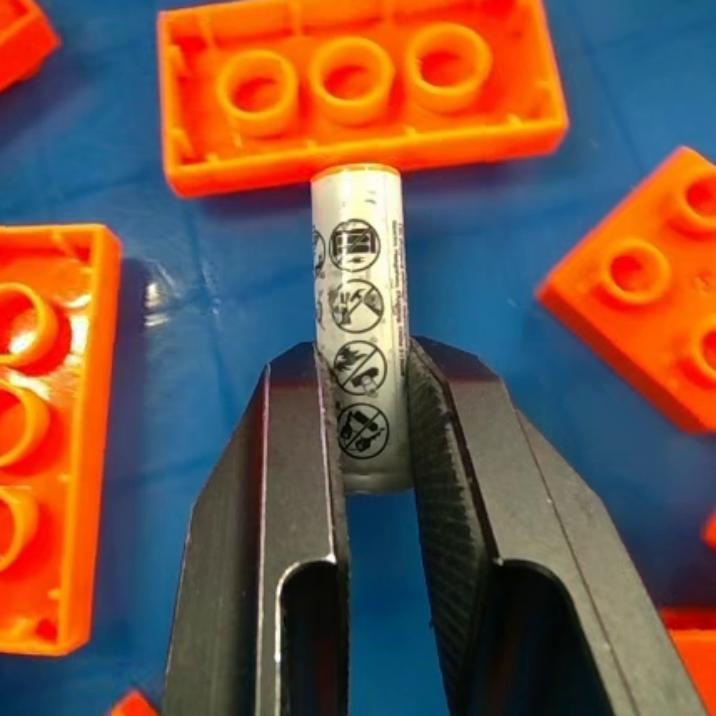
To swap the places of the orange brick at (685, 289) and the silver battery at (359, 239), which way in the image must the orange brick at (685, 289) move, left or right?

left

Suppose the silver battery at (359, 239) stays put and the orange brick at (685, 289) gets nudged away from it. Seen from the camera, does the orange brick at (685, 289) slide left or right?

right

